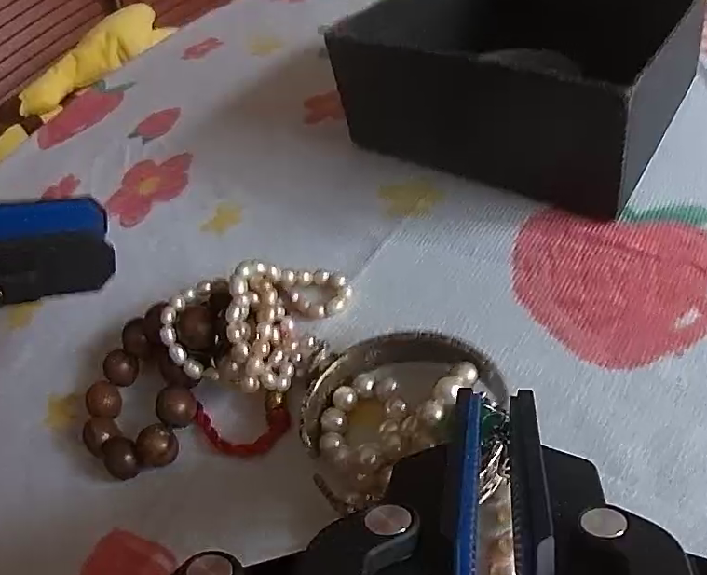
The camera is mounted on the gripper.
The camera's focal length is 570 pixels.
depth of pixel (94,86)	411 millimetres
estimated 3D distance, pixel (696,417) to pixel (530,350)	54 millimetres
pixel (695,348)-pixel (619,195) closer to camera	pixel (695,348)
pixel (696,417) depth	137 millimetres
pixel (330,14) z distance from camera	386 millimetres
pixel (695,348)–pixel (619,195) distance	61 millimetres
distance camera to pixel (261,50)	367 millimetres
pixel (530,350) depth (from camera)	168 millimetres
